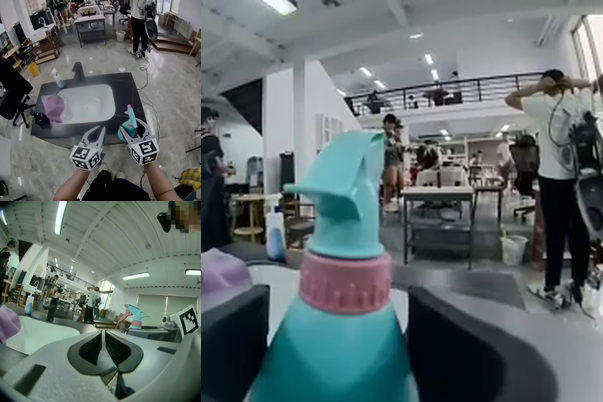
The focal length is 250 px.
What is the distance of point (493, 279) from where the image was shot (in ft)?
1.84

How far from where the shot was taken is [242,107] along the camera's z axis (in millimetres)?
4032

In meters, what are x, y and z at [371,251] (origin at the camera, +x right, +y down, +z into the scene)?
(-0.010, 0.018, 0.086)

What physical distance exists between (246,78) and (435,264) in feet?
12.82

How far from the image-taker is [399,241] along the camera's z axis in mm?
3114

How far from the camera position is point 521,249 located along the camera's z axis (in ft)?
8.11

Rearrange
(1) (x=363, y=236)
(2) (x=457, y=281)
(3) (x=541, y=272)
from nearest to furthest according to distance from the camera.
(1) (x=363, y=236) < (2) (x=457, y=281) < (3) (x=541, y=272)

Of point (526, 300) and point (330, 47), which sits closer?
point (526, 300)

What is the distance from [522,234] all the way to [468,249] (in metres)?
0.63

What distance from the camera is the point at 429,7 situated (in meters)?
2.41

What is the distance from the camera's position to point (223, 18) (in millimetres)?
1915

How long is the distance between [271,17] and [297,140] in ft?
5.38

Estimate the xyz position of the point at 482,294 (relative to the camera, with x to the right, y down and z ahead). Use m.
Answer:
(0.159, 0.181, 0.491)

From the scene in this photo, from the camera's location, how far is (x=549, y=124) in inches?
58.22

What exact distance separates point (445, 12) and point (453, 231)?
2446 mm

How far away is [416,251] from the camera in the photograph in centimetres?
300.7

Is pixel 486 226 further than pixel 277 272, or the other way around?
pixel 486 226

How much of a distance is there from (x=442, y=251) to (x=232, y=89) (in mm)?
4607

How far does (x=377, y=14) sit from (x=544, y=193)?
2.61m

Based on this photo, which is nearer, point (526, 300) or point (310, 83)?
point (526, 300)

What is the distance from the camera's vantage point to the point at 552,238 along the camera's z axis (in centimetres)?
176.3

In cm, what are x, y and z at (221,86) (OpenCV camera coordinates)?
(-313.0, -201.2, 332.9)

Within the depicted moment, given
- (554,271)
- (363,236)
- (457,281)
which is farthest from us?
(554,271)
